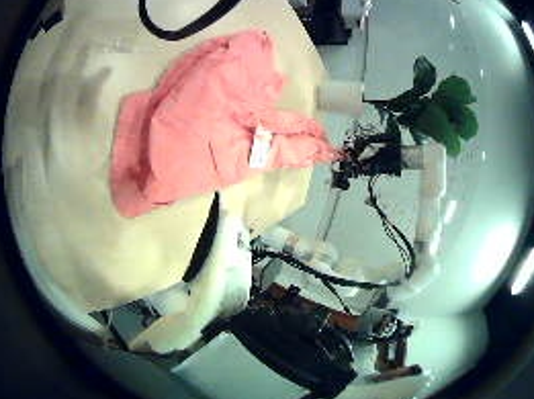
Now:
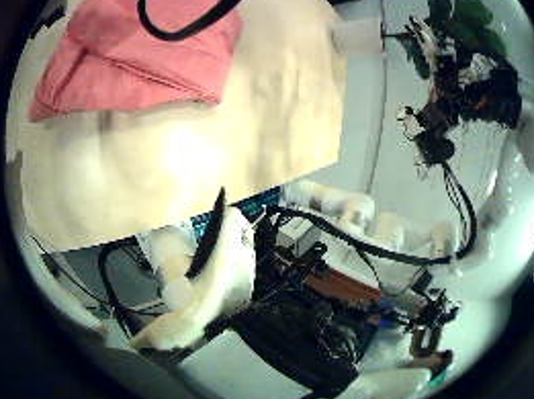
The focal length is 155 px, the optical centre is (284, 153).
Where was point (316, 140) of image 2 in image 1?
[292, 191]
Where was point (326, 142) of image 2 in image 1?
[299, 189]
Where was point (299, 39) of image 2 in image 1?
[291, 106]
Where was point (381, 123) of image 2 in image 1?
hidden
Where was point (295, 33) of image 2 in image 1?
[289, 100]
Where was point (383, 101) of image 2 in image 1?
hidden
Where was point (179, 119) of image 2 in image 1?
[187, 206]
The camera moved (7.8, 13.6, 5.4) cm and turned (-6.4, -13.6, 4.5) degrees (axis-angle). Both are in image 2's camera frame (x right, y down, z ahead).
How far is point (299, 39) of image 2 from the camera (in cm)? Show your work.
Same point in image 1: (291, 106)
Lens distortion: too large to triangulate
Depth by eye ≈ 41.6 cm
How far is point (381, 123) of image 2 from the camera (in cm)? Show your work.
Same point in image 1: hidden, so can't triangulate
Depth by eye ≈ 101.7 cm
